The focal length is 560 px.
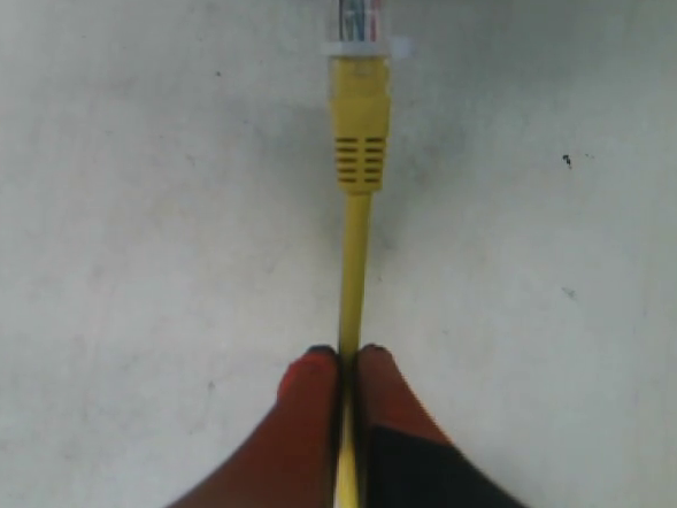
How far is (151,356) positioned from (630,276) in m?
0.140

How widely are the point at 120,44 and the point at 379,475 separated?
13.1cm

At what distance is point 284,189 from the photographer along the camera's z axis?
0.157 meters

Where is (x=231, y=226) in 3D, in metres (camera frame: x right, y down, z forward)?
(-0.029, -0.007, 0.156)

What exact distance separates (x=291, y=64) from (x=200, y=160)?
0.120 ft

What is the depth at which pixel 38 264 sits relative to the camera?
5.92 inches

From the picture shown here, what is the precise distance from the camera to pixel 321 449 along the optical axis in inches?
3.08

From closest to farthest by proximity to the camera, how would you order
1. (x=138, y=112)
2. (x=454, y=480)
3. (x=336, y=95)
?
(x=454, y=480) < (x=336, y=95) < (x=138, y=112)

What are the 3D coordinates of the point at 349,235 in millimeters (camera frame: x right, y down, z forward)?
(2, -4, 120)

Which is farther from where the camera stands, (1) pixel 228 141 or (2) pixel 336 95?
(1) pixel 228 141

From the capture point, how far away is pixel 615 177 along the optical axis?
6.60 inches

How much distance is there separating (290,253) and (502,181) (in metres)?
0.065

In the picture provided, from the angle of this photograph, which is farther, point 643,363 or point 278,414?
point 643,363

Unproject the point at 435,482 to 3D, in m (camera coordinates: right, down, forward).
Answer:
(0.012, 0.028, 0.071)

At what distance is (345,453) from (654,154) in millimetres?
128

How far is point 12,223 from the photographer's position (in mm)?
149

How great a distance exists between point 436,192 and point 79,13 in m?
0.107

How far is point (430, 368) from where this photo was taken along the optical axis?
0.164 m

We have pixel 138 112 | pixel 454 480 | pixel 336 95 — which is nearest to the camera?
pixel 454 480

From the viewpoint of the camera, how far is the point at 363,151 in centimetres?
11.1

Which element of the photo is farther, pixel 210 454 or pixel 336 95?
pixel 210 454

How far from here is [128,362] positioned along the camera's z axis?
0.505 ft

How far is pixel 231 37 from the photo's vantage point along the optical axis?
0.154 m
